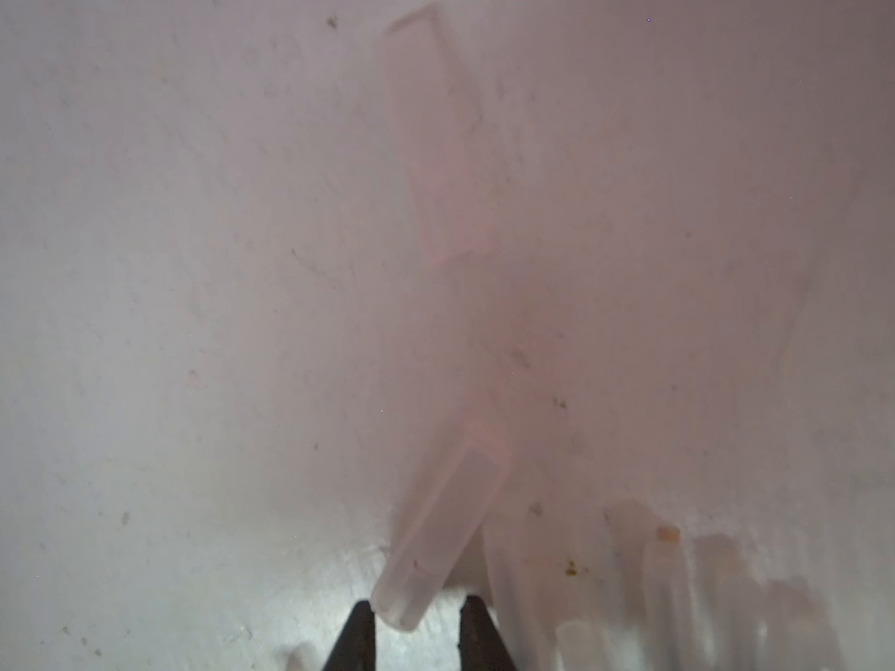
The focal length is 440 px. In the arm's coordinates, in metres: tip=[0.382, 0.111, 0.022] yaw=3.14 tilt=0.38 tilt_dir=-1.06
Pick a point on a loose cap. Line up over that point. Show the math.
Loose cap: pixel (436, 524)
Where the gripper would land: (434, 588)
Gap right in the picture ≈ 0.000 m
Gap up in the picture ≈ 0.016 m
Picture right, in the arm's axes = (cos(yaw), sin(yaw)) = (cos(3.14), sin(3.14)) = (-1.000, 0.002)
Picture up, in the arm's axes = (-sin(yaw), cos(yaw)) = (-0.002, -1.000)
Move = gap right × picture right + gap up × picture up = 0.000 × (-1.000, 0.002) + 0.016 × (-0.002, -1.000) = (0.000, -0.016) m
Goal = tip + move = (0.382, 0.111) + (0.000, -0.016) = (0.382, 0.095) m
Distance to move = √(0.000² + (-0.016)²) = 0.016 m
Lined up before the move (within 0.02 m)? 0.016 < 0.02, so yes
